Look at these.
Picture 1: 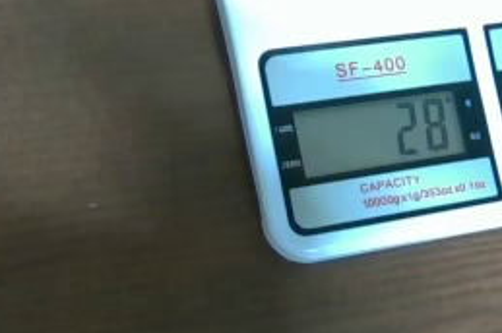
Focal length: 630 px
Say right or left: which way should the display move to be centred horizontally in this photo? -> Left.
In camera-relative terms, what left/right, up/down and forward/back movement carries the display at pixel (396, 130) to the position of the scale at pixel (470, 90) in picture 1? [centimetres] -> Right by 2.4 cm, up by 1.4 cm, forward by 0.5 cm.
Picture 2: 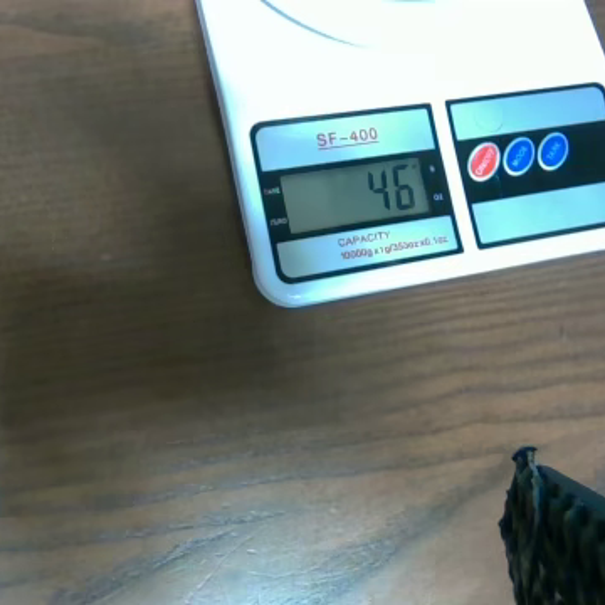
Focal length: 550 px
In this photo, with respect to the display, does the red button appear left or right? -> Right.
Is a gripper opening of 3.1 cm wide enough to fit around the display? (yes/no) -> Yes.
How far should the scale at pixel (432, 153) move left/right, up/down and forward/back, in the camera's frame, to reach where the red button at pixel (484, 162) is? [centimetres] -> Right by 2.0 cm, down by 0.2 cm, forward by 0.3 cm.
